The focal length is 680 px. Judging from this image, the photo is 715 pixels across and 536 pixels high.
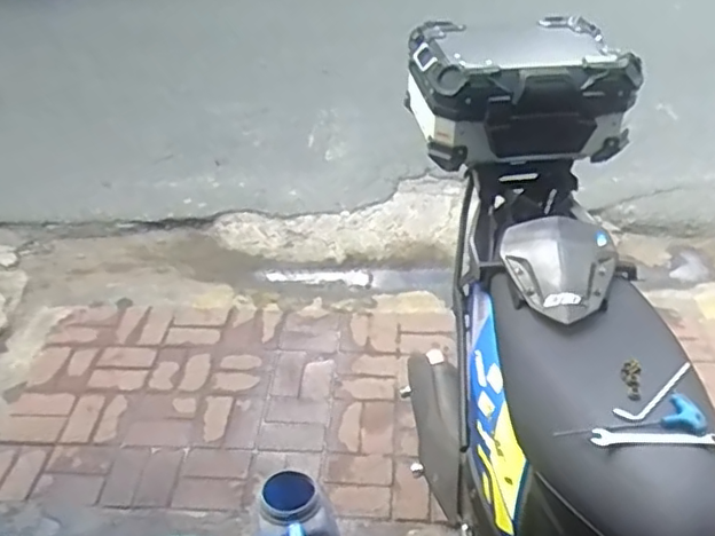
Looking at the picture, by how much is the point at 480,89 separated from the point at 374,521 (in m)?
1.154

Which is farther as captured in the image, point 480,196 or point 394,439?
point 394,439

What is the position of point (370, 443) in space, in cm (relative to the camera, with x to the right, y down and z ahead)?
(3.9, 52.2, 201.4)

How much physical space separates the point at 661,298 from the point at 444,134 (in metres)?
1.469

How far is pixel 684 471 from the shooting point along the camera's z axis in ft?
3.008

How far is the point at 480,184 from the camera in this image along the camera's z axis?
57.31 inches

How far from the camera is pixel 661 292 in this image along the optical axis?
8.078ft

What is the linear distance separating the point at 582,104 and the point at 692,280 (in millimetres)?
1554

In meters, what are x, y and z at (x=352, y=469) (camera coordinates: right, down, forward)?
(-0.015, 0.578, 1.950)

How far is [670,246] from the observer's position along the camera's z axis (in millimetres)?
2681

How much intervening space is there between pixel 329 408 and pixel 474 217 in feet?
3.054

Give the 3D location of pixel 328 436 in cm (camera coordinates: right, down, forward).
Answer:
(-8.9, 51.6, 207.0)

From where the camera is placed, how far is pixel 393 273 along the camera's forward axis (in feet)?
8.998

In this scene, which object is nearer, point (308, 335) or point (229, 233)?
point (308, 335)

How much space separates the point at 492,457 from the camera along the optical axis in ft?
3.841

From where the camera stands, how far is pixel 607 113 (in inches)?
52.78

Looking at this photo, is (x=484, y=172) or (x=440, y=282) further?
(x=440, y=282)

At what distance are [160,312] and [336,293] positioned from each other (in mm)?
668

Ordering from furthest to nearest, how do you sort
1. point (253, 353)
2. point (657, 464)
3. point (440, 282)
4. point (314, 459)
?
1. point (440, 282)
2. point (253, 353)
3. point (314, 459)
4. point (657, 464)

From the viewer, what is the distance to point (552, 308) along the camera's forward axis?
1153 mm

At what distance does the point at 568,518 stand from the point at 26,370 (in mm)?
1995

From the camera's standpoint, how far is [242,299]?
8.577 feet

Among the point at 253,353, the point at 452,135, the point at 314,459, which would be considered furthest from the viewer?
the point at 253,353
